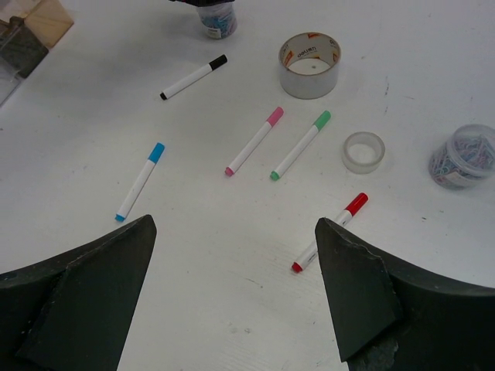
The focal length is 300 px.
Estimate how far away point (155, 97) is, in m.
0.484
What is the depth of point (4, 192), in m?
0.456
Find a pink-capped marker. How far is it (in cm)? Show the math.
Pixel: (255, 140)
Edge pixels: (227, 175), (281, 109)
Span in the image = √((281 - 227)² + (175 - 109)²) = 85 px
Physical span ≈ 12.3 cm
Distance = focal length · physical span / span in the image = 300 · 12.3 / 85 = 43.4 cm
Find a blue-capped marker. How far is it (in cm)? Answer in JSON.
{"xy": [140, 181], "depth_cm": 41.9}
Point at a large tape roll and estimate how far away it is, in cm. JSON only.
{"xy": [309, 65], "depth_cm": 46.0}
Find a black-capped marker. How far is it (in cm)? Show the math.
Pixel: (193, 76)
Edge pixels: (161, 97), (226, 57)
Span in the image = √((226 - 161)² + (97 - 57)²) = 76 px
Physical span ≈ 12.2 cm
Distance = focal length · physical span / span in the image = 300 · 12.2 / 76 = 48.2 cm
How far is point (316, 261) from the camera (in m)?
0.344
